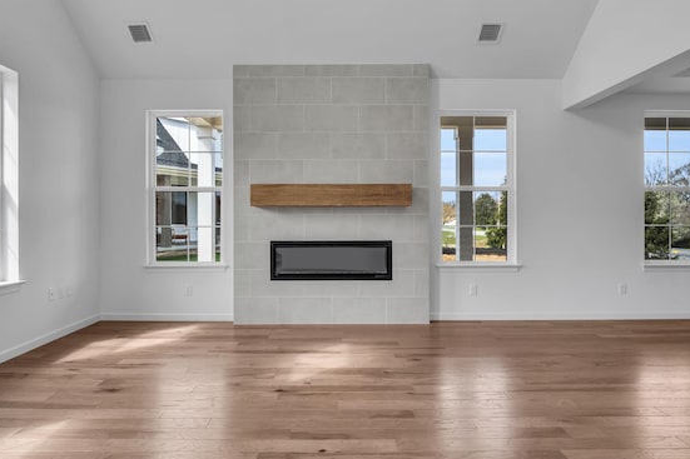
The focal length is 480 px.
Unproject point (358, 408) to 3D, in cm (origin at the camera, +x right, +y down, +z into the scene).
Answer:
(8, 105, 278)

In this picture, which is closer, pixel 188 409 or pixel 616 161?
pixel 188 409

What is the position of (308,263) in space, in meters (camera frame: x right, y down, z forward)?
(-0.39, 0.36, 5.11)

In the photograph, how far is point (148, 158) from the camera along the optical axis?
527cm

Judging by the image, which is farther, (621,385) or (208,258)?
(208,258)

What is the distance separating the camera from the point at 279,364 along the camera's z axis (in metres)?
3.67

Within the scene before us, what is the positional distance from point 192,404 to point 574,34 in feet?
16.3

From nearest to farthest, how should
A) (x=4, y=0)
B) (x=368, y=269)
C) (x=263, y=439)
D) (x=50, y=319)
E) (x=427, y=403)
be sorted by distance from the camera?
1. (x=263, y=439)
2. (x=427, y=403)
3. (x=4, y=0)
4. (x=50, y=319)
5. (x=368, y=269)

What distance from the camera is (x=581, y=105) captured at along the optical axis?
5.24 meters

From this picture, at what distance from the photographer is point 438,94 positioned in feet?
17.6

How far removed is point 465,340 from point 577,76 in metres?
3.01

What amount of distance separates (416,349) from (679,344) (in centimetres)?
238

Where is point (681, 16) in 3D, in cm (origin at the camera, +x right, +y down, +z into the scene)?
(241, -152, 350)

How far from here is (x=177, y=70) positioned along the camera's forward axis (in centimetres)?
519

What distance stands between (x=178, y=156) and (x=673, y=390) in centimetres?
495

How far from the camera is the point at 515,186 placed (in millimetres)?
5423

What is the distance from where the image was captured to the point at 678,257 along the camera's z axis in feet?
18.4

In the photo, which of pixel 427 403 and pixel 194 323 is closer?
pixel 427 403

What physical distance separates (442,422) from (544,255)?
337 centimetres

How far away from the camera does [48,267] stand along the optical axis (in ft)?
14.0

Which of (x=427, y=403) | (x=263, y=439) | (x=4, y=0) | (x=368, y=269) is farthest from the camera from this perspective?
(x=368, y=269)

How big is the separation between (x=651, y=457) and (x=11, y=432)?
3128 millimetres

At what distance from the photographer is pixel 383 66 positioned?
17.0 feet
